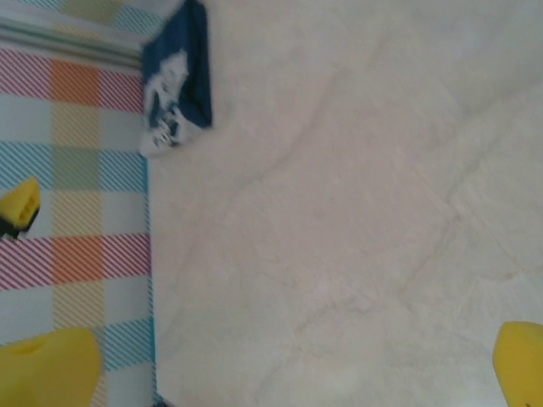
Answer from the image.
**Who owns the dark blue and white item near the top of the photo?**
I can't tell from the photo who owns it.

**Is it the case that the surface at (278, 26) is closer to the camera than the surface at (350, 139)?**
no

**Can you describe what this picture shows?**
It shows a pale, marble-look surface with a colourful checked cloth on the left, a dark blue and white item near the top, and yellow gripper parts at the edges.

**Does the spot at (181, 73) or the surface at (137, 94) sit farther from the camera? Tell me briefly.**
Probably the surface at (137, 94).

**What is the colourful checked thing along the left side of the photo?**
It looks like a piece of checked fabric, such as a tablecloth.

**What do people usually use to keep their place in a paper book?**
A bookmark

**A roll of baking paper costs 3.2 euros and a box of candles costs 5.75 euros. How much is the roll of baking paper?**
The roll of baking paper costs 3.2 euros.

